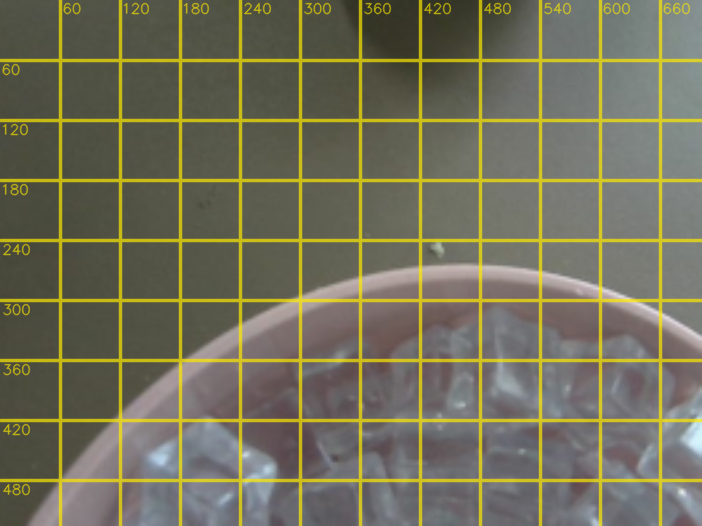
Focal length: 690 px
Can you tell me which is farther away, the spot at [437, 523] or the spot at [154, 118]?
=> spot at [154, 118]
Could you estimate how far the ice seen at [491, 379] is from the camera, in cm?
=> 16.5
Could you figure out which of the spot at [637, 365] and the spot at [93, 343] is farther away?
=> spot at [93, 343]
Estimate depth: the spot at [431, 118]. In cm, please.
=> 26.6
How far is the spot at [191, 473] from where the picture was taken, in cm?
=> 16.5
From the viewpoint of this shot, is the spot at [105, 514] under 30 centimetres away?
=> Yes
